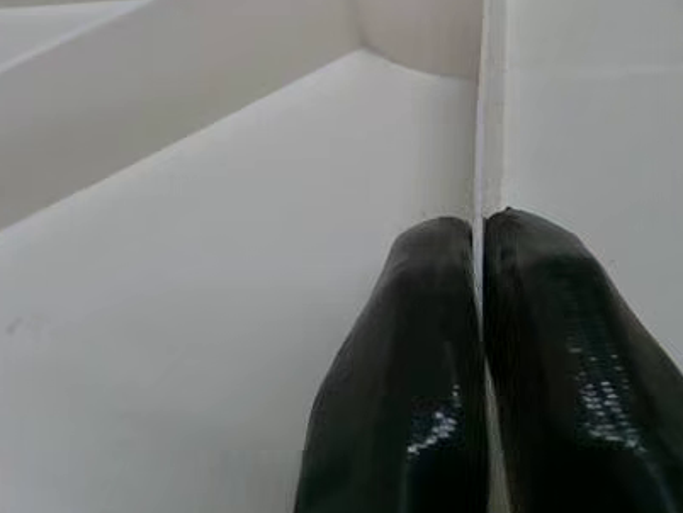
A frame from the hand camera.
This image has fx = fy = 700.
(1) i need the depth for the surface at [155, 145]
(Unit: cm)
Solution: 16.5
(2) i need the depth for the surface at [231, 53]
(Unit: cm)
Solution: 15.3
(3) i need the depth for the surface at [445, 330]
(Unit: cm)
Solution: 6.7
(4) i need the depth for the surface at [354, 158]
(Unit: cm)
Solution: 14.7
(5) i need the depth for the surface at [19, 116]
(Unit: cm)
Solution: 15.5
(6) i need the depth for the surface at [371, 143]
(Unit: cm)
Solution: 14.8
